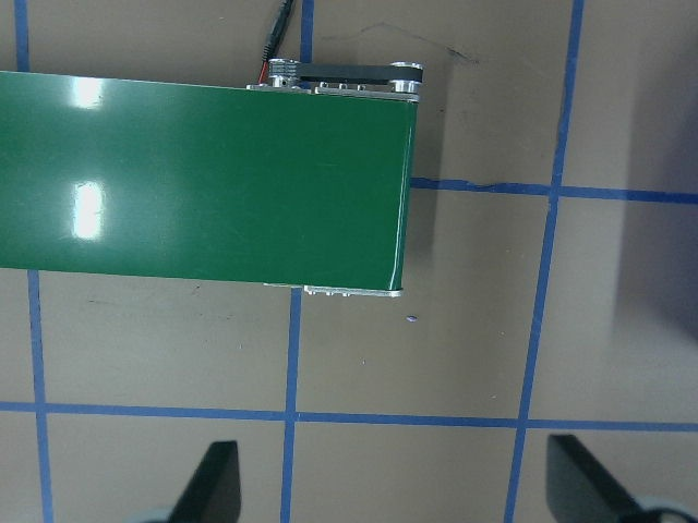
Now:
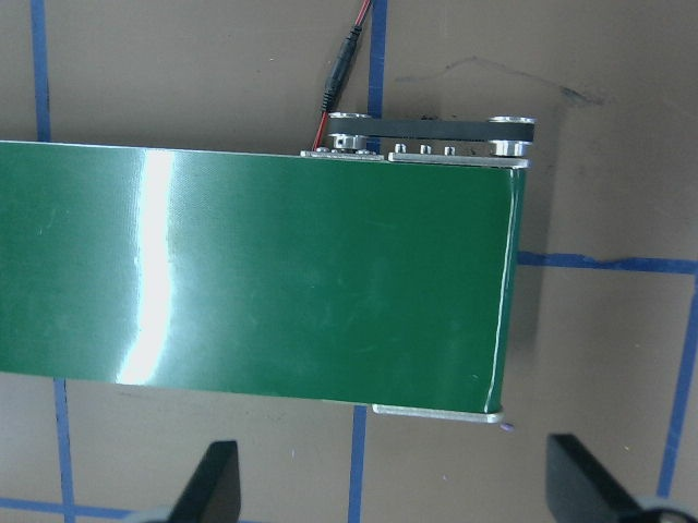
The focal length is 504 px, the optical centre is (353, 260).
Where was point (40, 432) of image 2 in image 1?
[15, 338]
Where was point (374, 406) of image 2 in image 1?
[305, 287]
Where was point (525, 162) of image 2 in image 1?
[416, 97]
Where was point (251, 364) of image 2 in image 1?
[207, 255]
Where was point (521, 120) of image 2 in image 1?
[413, 65]
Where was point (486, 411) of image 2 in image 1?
[391, 289]
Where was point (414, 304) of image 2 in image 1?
[335, 205]
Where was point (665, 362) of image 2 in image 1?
[529, 265]
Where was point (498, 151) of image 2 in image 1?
[397, 89]
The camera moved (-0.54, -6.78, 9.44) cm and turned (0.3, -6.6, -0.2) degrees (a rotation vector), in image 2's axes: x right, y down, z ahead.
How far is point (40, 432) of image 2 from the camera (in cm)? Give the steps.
In image 1: (15, 338)
Lens distortion: small
Corrected for the turn = (15, 338) rotated by (-0.3, 6.6, 0.2) degrees = (93, 334)
Disparity in y = 334 - 432 = -98 px
Pixels from centre = 334 - 260 = 74 px
Depth = (focal length * move down - pixels from centre * move ahead) / disparity = (504 * (-6.78) - 74 * 9.44) / (-98) = (-3417.12 - 698.56) / (-98) = -4115.68 / (-98) = 42.0 cm
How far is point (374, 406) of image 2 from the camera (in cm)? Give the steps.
In image 1: (305, 287)
Lens distortion: small
Corrected for the turn = (305, 287) rotated by (-0.3, 6.6, 0.2) degrees = (363, 289)
Disparity in y = 289 - 406 = -117 px
Pixels from centre = 289 - 260 = 29 px
Depth = (focal length * move down - pixels from centre * move ahead) / disparity = (504 * (-6.78) - 29 * 9.44) / (-117) = (-3417.12 - 273.76) / (-117) = -3690.88 / (-117) = 31.5 cm
